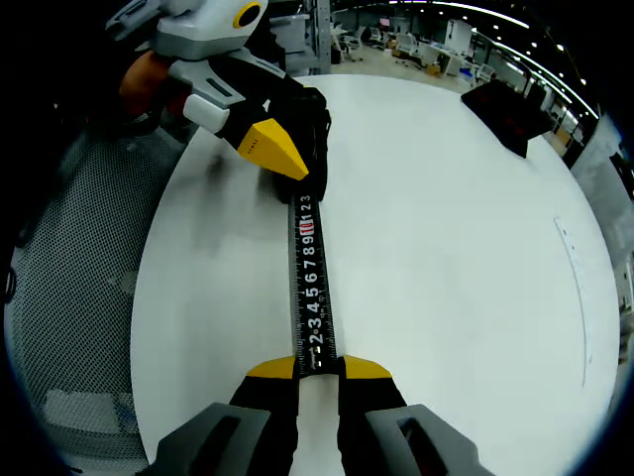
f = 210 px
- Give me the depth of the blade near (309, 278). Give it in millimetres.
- Close to 125 millimetres.
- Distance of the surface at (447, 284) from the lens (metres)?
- Roughly 0.144 metres.
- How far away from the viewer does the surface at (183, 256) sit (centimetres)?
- 16.6 centimetres, roughly.
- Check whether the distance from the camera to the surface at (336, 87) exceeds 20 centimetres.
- Yes.
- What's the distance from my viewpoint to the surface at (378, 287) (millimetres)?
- About 148 millimetres.
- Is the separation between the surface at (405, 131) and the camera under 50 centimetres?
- Yes.
